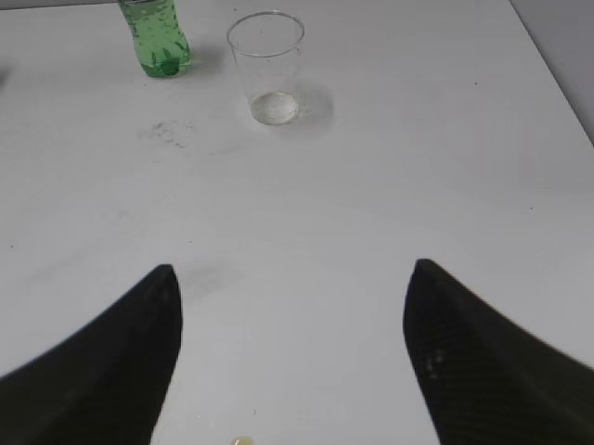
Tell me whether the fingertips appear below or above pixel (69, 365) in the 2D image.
above

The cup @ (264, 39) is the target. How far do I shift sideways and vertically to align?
left 22 mm / up 35 mm

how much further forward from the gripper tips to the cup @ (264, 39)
393 mm

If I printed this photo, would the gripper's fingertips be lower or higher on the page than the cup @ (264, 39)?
lower

